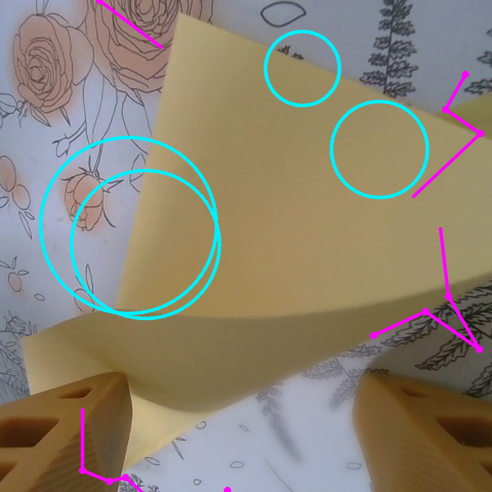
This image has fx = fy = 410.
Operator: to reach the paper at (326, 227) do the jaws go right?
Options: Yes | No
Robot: Yes
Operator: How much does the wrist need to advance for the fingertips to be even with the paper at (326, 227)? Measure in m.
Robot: 0.007 m
